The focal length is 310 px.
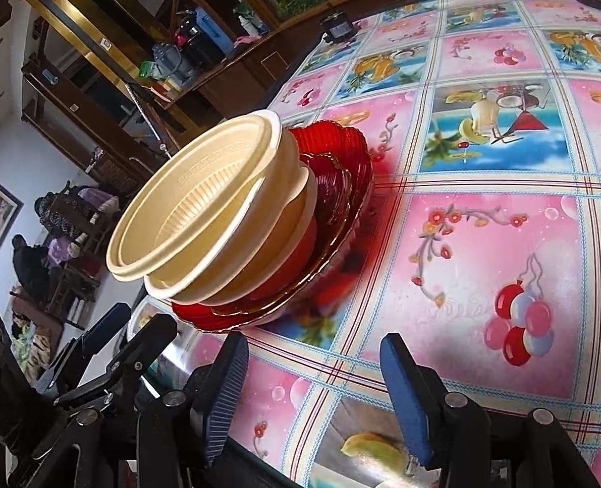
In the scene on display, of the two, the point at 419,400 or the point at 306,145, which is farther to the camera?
the point at 306,145

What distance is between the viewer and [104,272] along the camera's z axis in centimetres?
309.0

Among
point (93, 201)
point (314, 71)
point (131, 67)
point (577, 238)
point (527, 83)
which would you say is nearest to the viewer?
point (577, 238)

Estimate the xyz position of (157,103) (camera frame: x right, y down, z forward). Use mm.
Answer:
(-1034, -1021, 1897)

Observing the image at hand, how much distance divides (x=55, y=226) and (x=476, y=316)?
334.6cm

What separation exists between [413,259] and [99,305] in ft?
11.315

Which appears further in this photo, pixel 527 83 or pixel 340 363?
pixel 527 83

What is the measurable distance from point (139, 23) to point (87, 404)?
2425mm

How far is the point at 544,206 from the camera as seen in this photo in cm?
15.1

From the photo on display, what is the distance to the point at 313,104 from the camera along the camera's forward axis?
41.5cm

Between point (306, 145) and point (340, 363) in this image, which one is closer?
point (340, 363)

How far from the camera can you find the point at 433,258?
0.601 feet

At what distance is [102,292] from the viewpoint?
2853 mm

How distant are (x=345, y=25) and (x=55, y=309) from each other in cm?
390.8

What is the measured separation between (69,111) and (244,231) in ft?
12.914

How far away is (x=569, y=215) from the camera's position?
137mm

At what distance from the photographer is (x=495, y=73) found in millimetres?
239

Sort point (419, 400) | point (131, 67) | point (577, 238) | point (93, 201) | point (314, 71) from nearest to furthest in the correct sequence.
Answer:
1. point (419, 400)
2. point (577, 238)
3. point (314, 71)
4. point (131, 67)
5. point (93, 201)

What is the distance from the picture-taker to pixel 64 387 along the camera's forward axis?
0.158m

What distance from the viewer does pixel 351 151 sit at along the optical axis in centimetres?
22.9

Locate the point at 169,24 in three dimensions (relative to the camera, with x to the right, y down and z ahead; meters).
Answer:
(-0.914, -1.523, 1.606)

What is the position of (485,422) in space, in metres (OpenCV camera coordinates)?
(0.048, 0.046, 0.060)

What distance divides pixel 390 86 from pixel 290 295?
0.955ft
